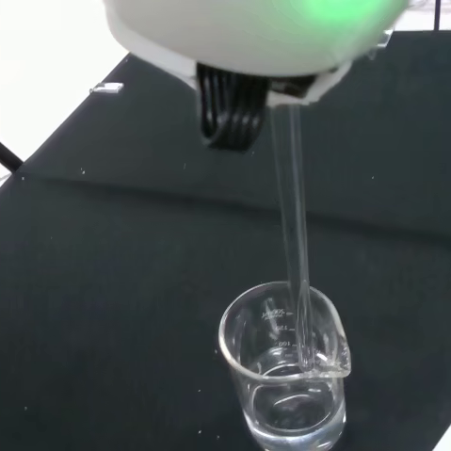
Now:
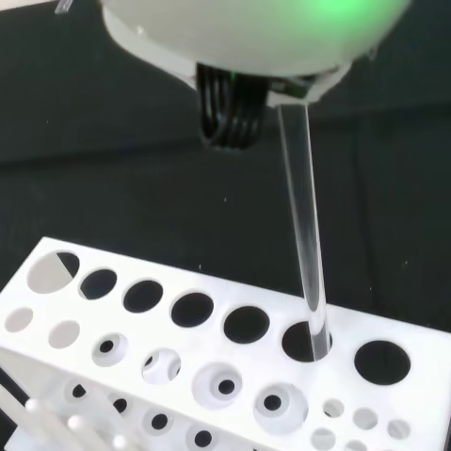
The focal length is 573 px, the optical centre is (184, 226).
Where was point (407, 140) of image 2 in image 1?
out of view
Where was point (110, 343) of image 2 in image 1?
out of view
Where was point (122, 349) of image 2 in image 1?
out of view
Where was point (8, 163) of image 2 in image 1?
[328, 219]
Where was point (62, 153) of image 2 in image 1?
[397, 225]
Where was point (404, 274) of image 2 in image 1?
out of view
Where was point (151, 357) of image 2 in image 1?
out of view
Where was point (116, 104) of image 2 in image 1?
out of view
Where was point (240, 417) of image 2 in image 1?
out of view
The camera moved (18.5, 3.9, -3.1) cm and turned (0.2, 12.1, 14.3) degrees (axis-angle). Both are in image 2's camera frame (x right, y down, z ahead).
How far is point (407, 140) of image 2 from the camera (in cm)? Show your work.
In image 1: out of view, so can't triangulate
Estimated depth ≈ 44.4 cm
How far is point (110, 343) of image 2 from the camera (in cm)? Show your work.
In image 1: out of view, so can't triangulate
Estimated depth ≈ 29.7 cm
